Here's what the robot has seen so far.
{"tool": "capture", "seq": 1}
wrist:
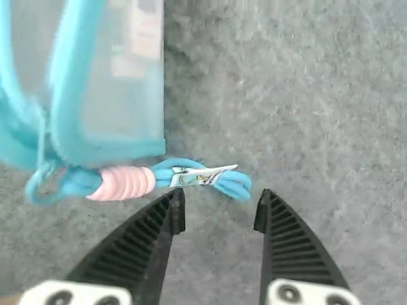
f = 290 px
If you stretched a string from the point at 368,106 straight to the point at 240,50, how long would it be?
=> 0.131 metres.
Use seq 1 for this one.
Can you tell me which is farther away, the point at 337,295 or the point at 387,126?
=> The point at 387,126.
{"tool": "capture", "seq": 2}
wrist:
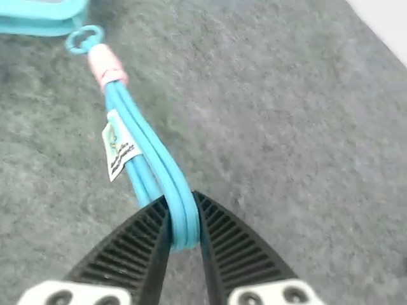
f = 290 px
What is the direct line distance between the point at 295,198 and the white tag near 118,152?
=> 0.204 metres.
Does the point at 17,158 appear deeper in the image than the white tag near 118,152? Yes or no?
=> Yes.
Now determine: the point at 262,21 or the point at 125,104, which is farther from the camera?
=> The point at 262,21.
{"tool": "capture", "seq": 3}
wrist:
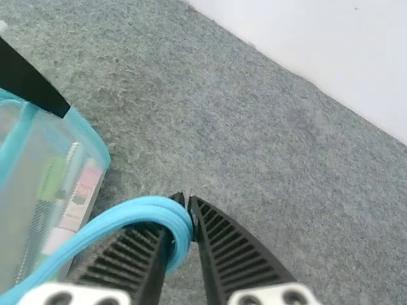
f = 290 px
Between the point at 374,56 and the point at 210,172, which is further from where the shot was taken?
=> The point at 374,56.
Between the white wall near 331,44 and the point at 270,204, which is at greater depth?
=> The white wall near 331,44.
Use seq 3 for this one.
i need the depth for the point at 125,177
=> 0.307 metres.
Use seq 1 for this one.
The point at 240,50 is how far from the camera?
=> 0.219 metres.
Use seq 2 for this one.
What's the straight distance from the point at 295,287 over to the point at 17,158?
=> 0.195 metres.
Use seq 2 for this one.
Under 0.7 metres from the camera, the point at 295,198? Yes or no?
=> Yes.
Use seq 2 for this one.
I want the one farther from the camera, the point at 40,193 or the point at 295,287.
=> The point at 40,193.
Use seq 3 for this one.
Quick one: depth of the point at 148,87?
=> 0.371 metres.
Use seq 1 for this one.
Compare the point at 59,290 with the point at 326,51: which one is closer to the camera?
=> The point at 59,290.
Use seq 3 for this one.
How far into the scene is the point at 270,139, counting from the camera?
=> 0.404 metres.
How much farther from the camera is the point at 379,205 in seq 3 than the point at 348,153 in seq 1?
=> 0.172 metres.
